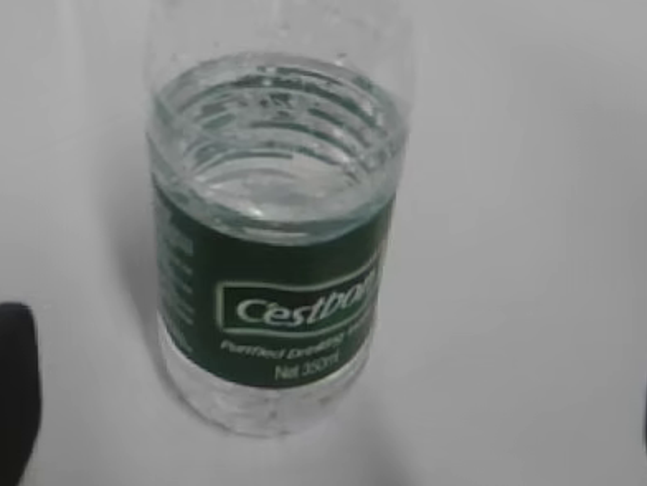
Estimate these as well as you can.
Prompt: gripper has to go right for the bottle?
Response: No.

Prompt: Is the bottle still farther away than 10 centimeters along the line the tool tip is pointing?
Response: No.

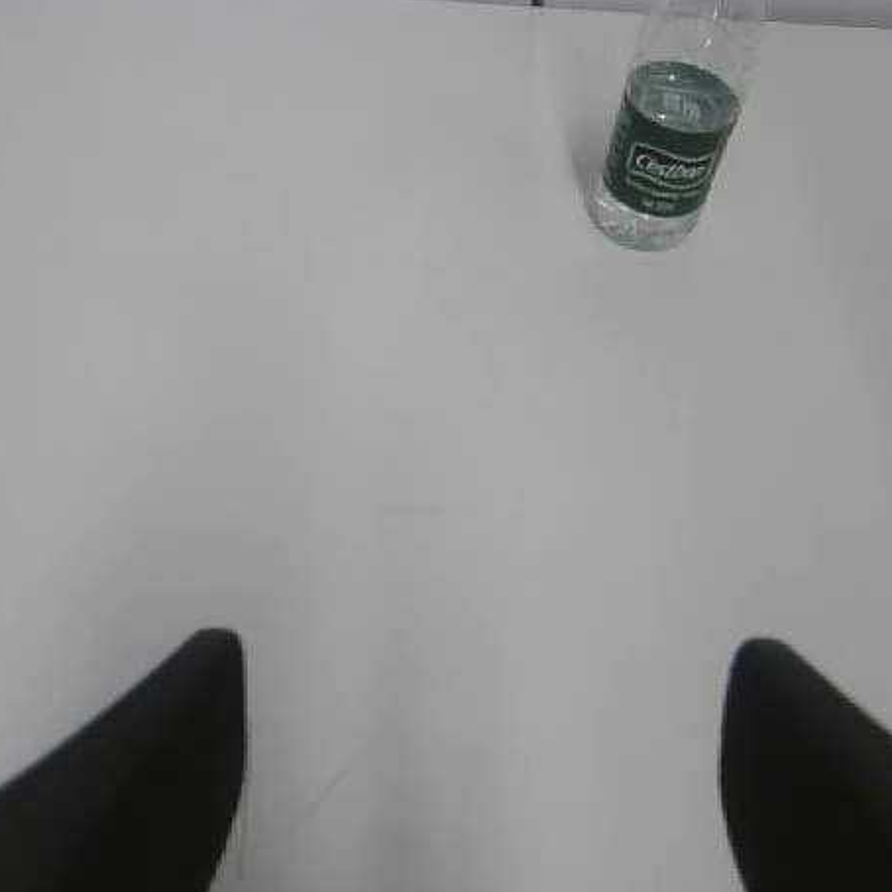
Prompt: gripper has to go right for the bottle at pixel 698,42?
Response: Yes.

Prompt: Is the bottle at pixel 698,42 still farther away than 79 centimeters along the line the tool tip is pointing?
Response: No.

